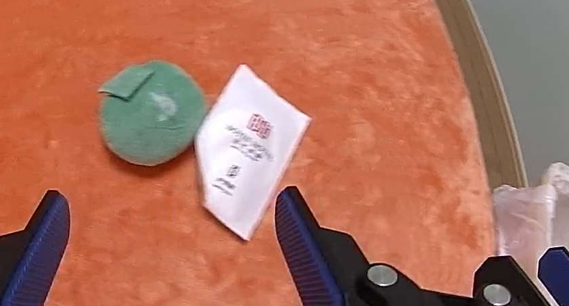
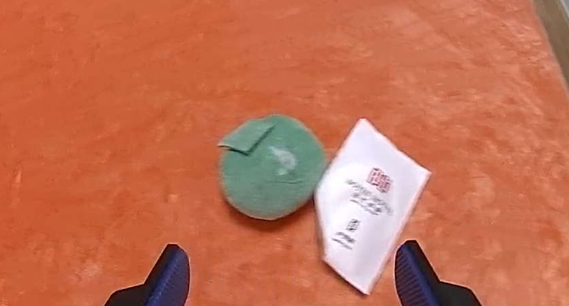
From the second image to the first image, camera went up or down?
down
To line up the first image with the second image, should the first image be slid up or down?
down
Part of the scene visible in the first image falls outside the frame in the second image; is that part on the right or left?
right
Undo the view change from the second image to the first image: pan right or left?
left
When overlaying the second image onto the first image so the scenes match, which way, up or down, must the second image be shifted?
up
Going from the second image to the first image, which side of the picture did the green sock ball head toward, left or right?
left
